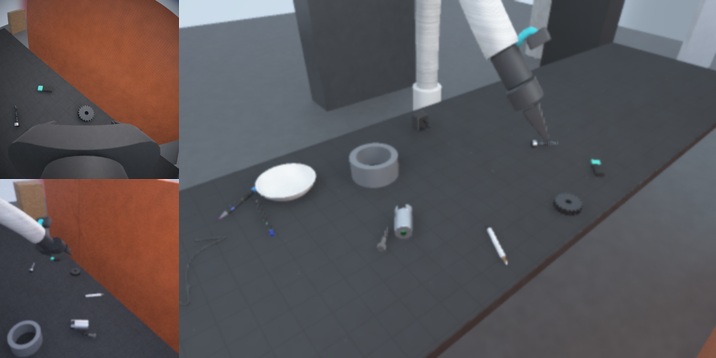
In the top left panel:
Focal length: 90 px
Can you tell how far the bolt seen at (16, 123) is from the camera?
19.5 cm

The plug seen at (45, 89) from the gear seen at (87, 111), distance?
16.6 cm

Under 400 cm from the camera, pixel (23, 22)? Write 1 for yes and 0 for no.
1

Where along the depth axis is the plug seen at (45, 89), counting from the camera?
29.9 cm

How far is pixel (95, 78) from me, looking through this camera?
67.2 cm

What's the depth to pixel (146, 19)?
26.8 cm

